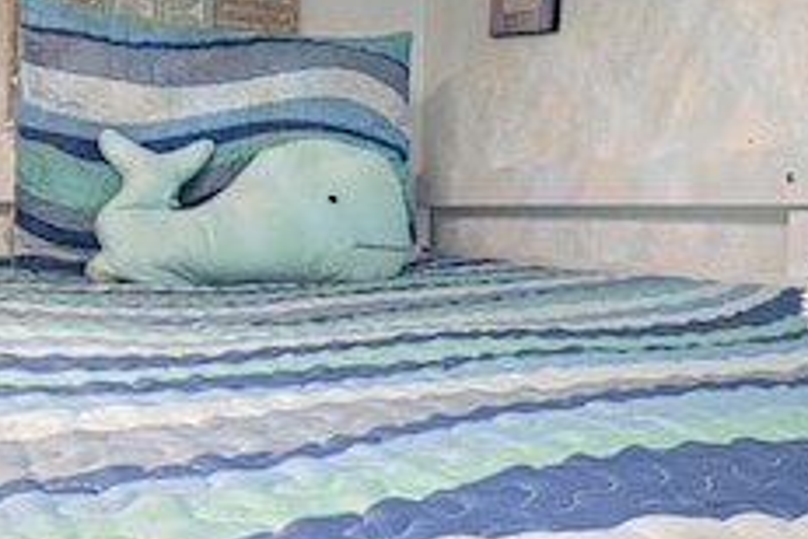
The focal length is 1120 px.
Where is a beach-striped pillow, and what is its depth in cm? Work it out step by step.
Position in the image: (180, 106)
Opposite edges: (15, 124), (407, 78)
Size in pixels = √((407 - 15)² + (124 - 78)²) = 395 px
True size ≈ 63.6 cm
Depth = focal length × true size / size in pixels = 1120 × 63.6 / 395 = 180.3 cm
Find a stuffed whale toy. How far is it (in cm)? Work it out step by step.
Position in the image: (253, 218)
Opposite edges: (96, 222), (407, 215)
Size in pixels = √((407 - 96)² + (222 - 215)²) = 311 px
True size ≈ 45.4 cm
Depth = focal length × true size / size in pixels = 1120 × 45.4 / 311 = 163.5 cm
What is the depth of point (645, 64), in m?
2.01
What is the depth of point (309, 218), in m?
1.63
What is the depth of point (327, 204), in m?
1.65
